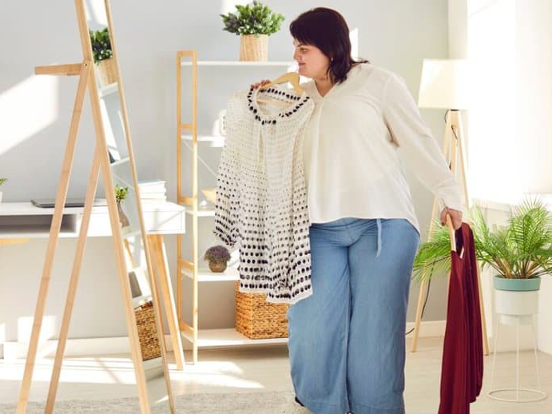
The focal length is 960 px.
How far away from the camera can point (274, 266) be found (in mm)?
3078

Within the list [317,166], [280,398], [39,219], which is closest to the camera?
[317,166]

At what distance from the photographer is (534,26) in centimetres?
497

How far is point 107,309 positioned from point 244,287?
1.95 m

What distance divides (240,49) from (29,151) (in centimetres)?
117

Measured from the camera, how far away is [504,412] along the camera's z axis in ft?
12.4

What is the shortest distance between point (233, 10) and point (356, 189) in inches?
89.3

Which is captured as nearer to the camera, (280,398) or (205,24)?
(280,398)

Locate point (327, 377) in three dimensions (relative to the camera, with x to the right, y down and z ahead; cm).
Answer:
(17, 56, 315)

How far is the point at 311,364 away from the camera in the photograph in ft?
10.3

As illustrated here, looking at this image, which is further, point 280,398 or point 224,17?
point 224,17

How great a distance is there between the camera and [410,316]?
5.38 m

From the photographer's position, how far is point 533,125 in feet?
16.4

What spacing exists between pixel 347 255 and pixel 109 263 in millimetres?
2115

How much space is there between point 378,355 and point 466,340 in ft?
1.01

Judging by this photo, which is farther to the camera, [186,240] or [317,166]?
[186,240]

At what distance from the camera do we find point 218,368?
458 cm

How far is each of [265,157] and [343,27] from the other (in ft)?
1.59

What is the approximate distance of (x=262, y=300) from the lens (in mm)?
4738

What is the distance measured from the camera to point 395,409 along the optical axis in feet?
10.1

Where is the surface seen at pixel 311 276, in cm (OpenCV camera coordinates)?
(11, 22, 306)

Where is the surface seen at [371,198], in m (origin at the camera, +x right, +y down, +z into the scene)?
(0.29, -0.03, 2.97)

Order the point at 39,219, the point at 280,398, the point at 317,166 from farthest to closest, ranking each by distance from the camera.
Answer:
the point at 39,219 > the point at 280,398 > the point at 317,166
